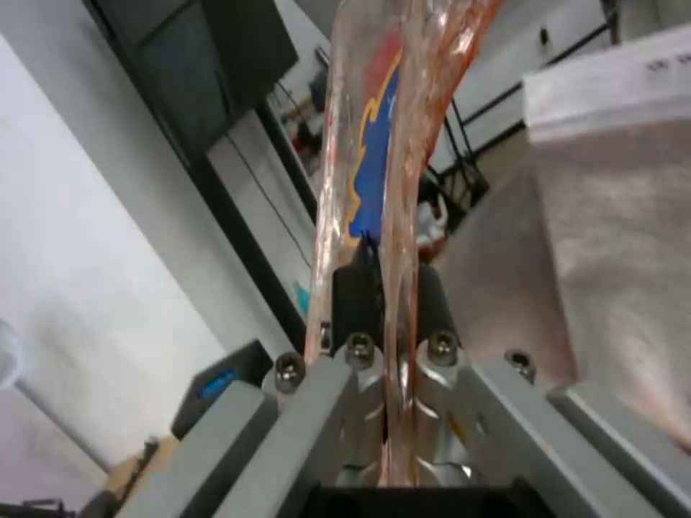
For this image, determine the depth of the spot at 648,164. 214 millimetres
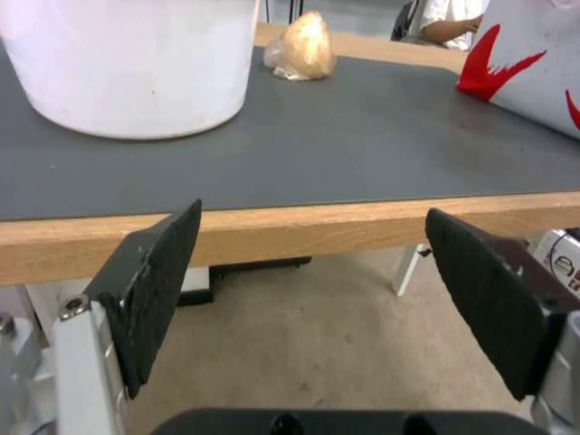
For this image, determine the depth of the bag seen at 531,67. 410 millimetres
